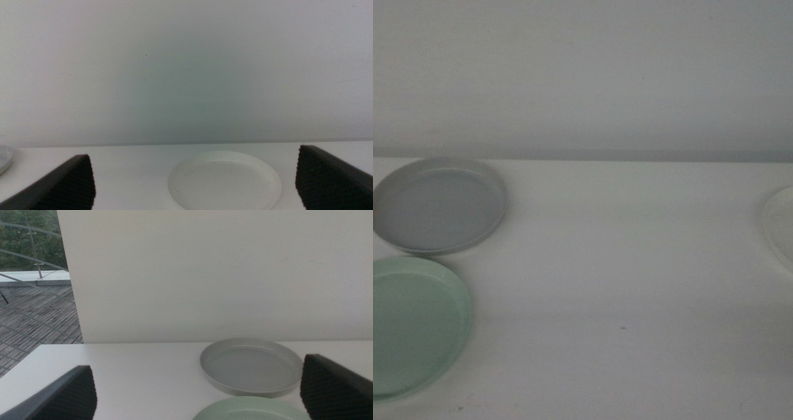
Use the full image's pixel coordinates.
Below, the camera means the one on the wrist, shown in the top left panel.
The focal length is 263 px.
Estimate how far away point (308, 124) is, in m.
0.645
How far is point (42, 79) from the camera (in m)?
0.635
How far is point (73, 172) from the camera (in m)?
0.102
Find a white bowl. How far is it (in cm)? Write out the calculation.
Position in the image: (224, 181)
Endpoints: (168, 179), (279, 179)
Size in the image = 279 - 168 = 111 px
Physical size: about 19.7 cm
Distance from the camera = focal length * physical size / size in the image = 263 * 19.7 / 111 = 46.7 cm
